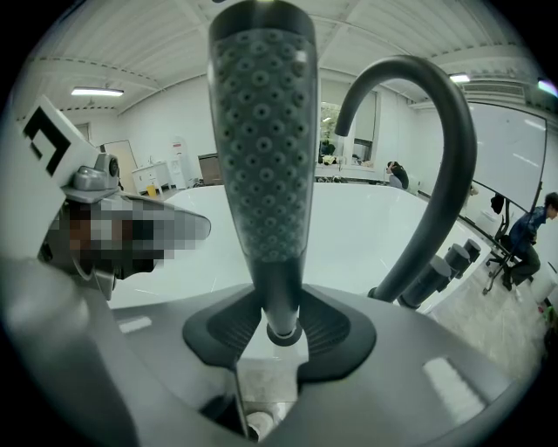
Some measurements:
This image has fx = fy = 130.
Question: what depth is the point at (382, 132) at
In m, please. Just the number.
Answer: 2.46

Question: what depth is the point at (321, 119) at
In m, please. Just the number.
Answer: 2.55

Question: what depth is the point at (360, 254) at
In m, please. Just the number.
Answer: 0.81

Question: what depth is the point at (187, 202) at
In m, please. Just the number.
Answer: 0.67

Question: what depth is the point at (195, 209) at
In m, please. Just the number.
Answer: 0.69

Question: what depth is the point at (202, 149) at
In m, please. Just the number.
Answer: 2.59

